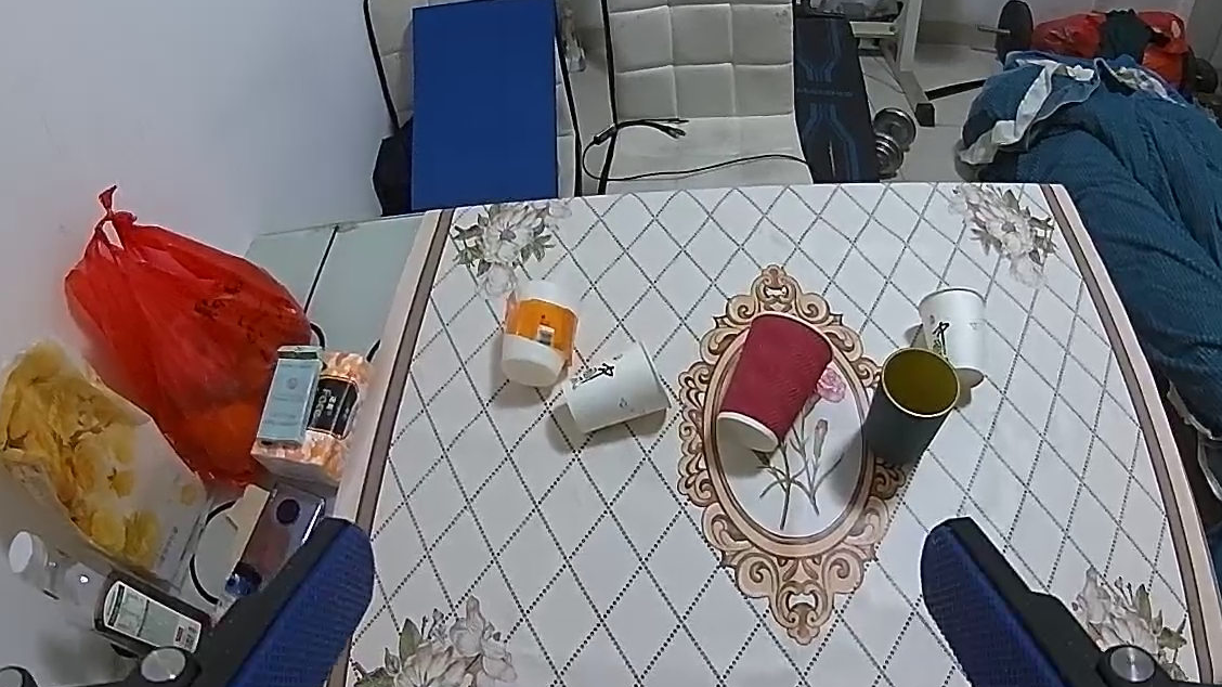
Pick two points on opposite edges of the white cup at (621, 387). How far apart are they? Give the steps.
Real span ≈ 9.0 cm
Endpoints: (569, 410), (657, 373)
Span in the image = √((657 - 569)² + (410 - 373)²) = 95 px
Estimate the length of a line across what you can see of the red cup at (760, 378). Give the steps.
Real span ≈ 7.5 cm
Endpoints: (735, 364), (806, 403)
Span in the image = √((806 - 735)² + (403 - 364)²) = 81 px
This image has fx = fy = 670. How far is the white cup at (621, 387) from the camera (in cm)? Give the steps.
Depth = focal length · real span / span in the image = 670 · 9.0 / 95 = 63.5 cm
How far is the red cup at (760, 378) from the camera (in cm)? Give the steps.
Depth = focal length · real span / span in the image = 670 · 7.5 / 81 = 62.0 cm
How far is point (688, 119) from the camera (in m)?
1.47
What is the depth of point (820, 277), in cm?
76.0
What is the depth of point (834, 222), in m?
0.81
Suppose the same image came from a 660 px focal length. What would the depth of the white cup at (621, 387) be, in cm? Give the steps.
Depth = focal length · real span / span in the image = 660 · 9.0 / 95 = 62.5 cm
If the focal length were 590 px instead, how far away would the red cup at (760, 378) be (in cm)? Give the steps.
Depth = focal length · real span / span in the image = 590 · 7.5 / 81 = 54.6 cm
